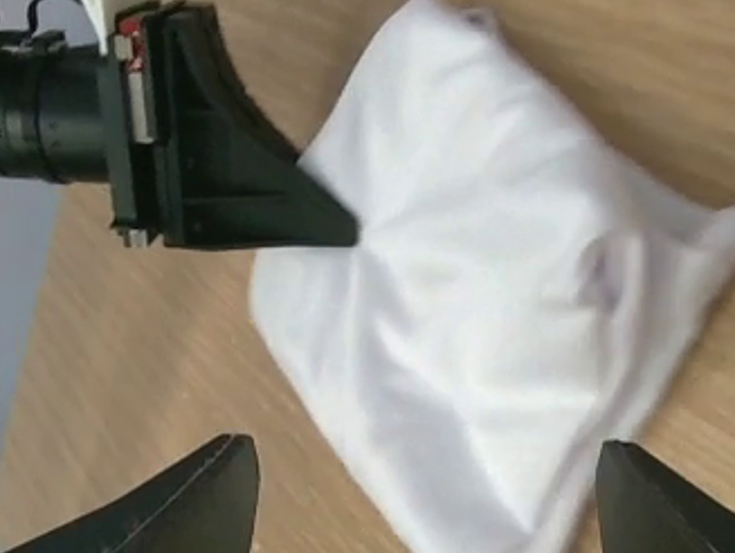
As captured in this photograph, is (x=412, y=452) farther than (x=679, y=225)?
Yes

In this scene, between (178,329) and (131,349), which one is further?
(131,349)

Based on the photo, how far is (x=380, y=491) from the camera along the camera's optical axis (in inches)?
14.57

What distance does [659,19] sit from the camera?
32.7 cm

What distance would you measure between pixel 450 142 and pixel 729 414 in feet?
0.508

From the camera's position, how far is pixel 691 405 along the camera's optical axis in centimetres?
29.5

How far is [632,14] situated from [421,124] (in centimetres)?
9.6

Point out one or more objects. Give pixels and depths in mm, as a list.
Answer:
- white shirt (491, 322): 335 mm

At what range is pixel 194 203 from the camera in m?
0.400

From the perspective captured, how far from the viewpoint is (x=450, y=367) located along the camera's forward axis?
0.353 meters

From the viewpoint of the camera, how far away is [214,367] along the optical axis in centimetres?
54.6

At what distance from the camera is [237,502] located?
13.7 centimetres

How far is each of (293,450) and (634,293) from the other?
242 millimetres

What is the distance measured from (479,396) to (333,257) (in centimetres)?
11.3

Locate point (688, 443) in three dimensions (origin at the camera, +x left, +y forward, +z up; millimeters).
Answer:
(-111, 294, -58)

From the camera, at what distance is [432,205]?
36.8cm

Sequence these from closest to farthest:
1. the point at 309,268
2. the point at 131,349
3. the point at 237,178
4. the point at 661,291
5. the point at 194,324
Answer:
the point at 661,291
the point at 237,178
the point at 309,268
the point at 194,324
the point at 131,349

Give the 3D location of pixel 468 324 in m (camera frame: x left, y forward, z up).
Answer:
(-0.040, 0.345, -0.019)
